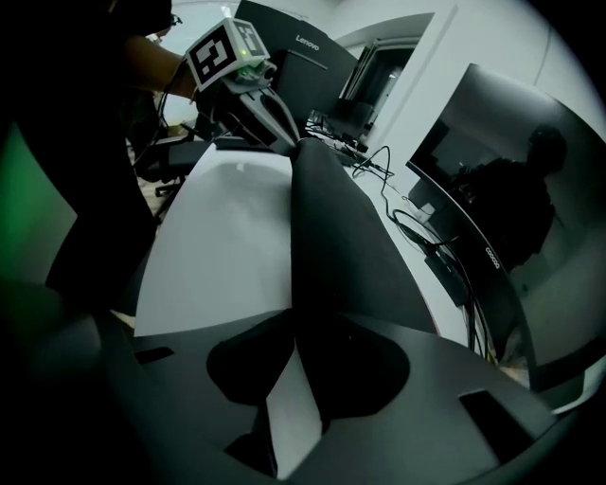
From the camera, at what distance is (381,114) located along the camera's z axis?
1.789 feet

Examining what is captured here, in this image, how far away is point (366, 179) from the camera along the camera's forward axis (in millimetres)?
419

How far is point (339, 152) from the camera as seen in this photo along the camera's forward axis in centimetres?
44.0

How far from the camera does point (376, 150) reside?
0.628 metres

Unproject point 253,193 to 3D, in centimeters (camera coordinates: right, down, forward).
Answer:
(-8.2, -6.9, 19.6)

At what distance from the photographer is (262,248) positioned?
147 mm

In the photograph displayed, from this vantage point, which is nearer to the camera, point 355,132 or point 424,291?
point 424,291

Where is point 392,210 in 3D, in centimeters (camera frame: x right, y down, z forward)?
(21.4, -7.7, 33.6)

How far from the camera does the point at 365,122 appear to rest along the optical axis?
1.845 feet

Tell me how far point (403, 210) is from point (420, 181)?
0.426 ft

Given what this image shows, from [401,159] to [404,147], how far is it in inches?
2.40

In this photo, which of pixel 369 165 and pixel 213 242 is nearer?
pixel 213 242

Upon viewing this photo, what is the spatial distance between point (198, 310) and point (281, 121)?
25.0 cm

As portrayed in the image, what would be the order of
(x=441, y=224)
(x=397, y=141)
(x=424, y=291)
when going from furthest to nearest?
1. (x=397, y=141)
2. (x=441, y=224)
3. (x=424, y=291)

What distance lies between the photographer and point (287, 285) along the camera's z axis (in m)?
0.131

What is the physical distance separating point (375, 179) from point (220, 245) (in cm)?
50.4

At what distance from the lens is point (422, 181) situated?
0.361 m
